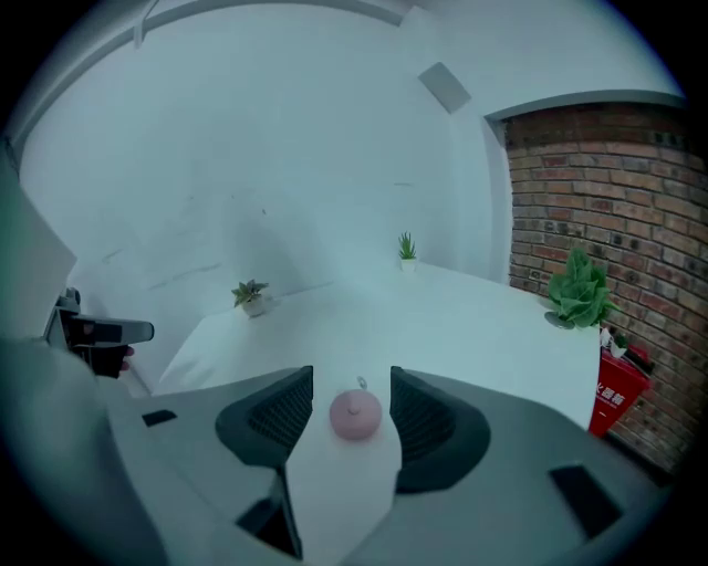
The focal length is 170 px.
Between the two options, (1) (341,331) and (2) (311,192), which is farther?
(2) (311,192)

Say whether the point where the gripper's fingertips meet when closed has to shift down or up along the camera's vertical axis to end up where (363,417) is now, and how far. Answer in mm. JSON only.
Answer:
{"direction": "down", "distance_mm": 71}

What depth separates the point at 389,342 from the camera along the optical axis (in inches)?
9.84

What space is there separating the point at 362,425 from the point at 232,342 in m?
0.302

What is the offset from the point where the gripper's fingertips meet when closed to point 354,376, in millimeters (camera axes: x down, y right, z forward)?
(60, 8, 92)

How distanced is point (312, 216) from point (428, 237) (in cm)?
46.2

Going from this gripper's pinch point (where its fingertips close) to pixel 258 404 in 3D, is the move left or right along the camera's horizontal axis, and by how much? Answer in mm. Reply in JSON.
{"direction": "left", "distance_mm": 31}

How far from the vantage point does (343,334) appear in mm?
284

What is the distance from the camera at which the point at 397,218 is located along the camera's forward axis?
561mm

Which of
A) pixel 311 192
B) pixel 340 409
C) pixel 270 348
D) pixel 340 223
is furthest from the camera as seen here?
pixel 340 223

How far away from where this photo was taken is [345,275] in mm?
547

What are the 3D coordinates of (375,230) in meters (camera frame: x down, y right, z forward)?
(-0.192, 0.072, 0.542)

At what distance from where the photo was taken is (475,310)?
0.941ft

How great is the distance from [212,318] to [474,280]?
75.3cm

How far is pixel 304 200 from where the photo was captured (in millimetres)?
435

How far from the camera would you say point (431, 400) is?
5.9 centimetres

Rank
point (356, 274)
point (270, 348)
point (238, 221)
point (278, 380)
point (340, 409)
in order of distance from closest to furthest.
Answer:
1. point (278, 380)
2. point (340, 409)
3. point (270, 348)
4. point (238, 221)
5. point (356, 274)

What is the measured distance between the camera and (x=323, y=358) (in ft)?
0.768

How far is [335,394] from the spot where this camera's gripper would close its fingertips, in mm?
100

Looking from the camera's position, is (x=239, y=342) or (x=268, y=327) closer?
(x=239, y=342)

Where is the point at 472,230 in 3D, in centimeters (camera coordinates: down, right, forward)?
(-25.8, 53.7, 64.2)

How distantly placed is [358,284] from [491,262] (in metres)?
0.628

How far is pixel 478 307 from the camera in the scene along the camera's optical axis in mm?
291

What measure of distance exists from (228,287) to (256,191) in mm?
280

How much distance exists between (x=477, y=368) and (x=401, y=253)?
0.436m

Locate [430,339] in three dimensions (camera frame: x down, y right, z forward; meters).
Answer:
(0.081, 0.118, 0.238)

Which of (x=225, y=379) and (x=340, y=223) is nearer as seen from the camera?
(x=225, y=379)
